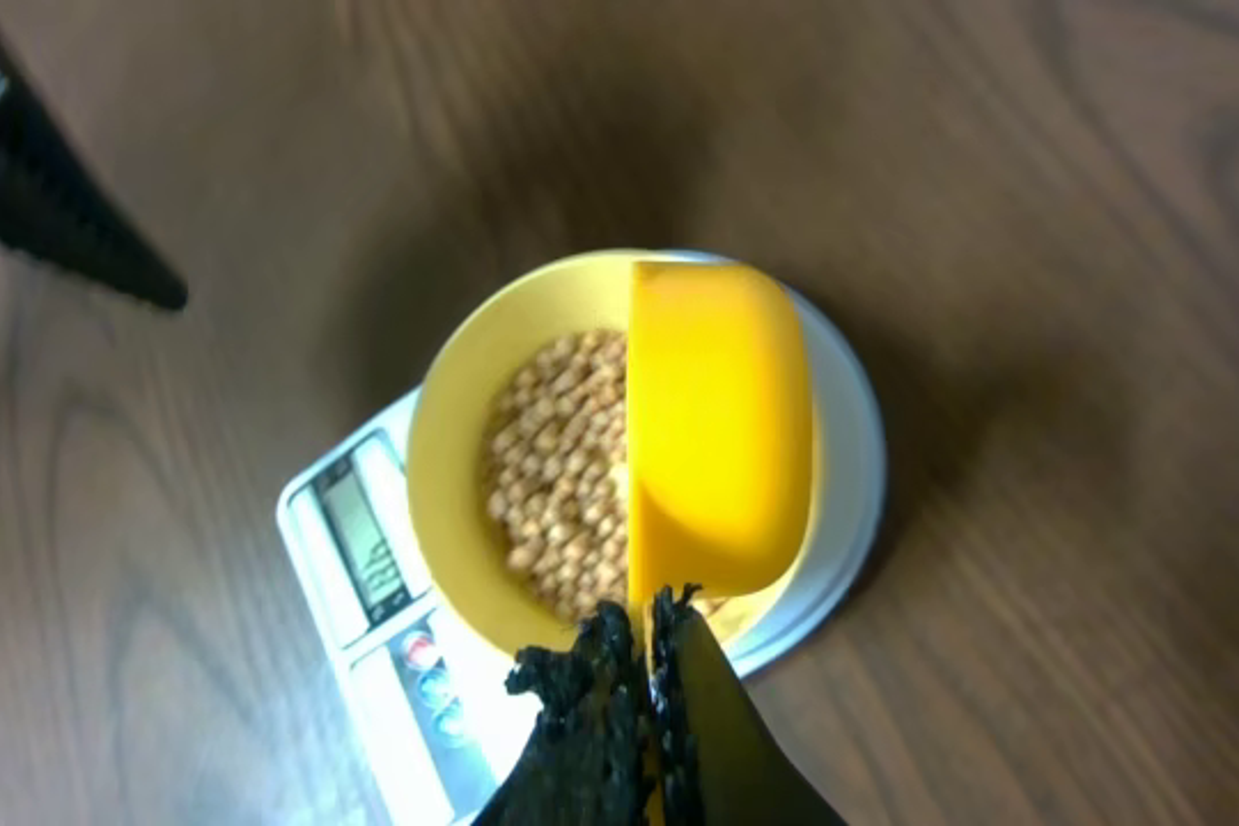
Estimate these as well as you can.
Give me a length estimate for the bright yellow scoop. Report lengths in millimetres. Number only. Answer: 58
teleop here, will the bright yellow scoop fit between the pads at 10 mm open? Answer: no
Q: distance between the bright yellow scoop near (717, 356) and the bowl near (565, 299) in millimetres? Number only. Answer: 108
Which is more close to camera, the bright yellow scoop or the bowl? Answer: bright yellow scoop
